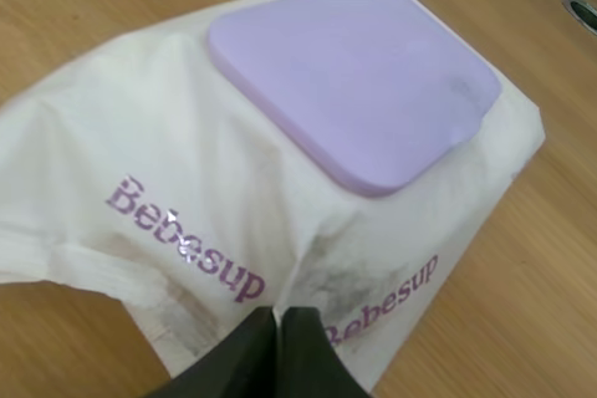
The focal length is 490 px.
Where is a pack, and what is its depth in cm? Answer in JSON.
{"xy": [182, 164], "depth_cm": 12.6}
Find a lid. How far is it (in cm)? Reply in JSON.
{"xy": [348, 77], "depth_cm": 15.2}
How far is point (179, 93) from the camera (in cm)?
13.0
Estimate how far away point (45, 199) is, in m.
0.12
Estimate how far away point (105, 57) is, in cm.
12.8
